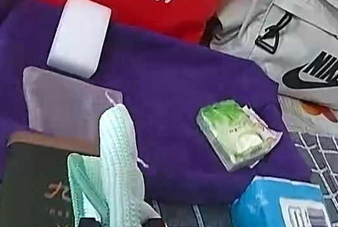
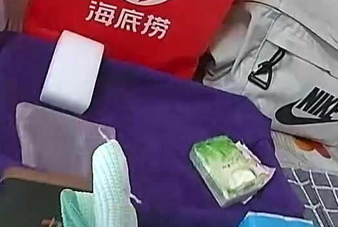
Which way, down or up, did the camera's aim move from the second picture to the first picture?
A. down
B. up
A. down

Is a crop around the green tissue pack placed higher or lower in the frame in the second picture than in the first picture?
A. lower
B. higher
A. lower

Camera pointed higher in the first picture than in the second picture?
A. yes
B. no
B. no

